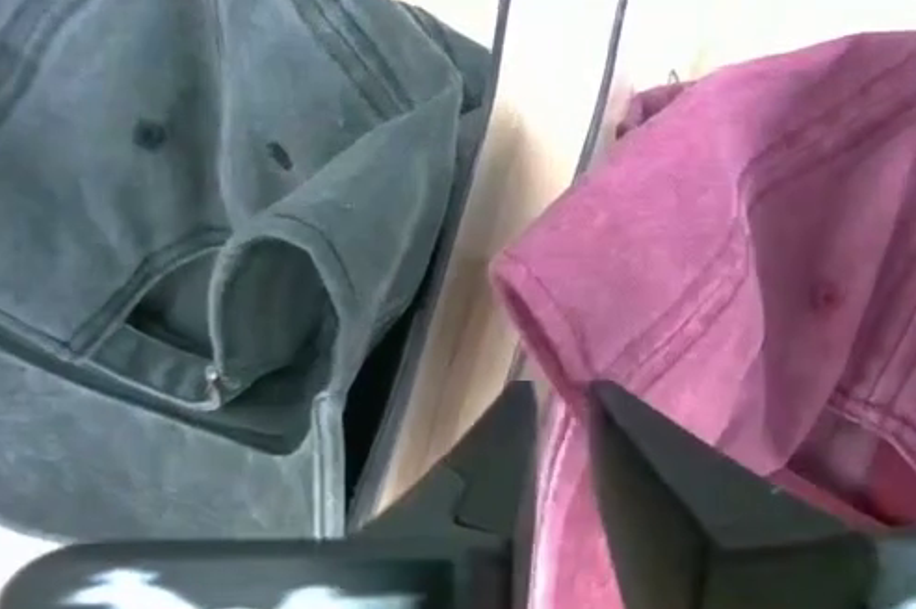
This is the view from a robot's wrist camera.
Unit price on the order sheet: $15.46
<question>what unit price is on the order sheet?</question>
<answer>The unit price is $15.46.</answer>
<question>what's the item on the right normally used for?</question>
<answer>wearing on the head</answer>
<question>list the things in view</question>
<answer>two caps, gripper jaws, light wooden surface</answer>
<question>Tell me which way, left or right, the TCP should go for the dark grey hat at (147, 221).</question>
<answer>left</answer>
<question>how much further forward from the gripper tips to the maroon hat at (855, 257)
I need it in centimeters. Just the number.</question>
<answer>3.9</answer>
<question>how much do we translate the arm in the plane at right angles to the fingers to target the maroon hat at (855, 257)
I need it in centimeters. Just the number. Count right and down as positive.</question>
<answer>6.8, -1.9</answer>
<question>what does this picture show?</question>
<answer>Two fabric caps, one dark grey-green and one pink, lie on a light surface with a dark gripper at the bottom of the frame.</answer>
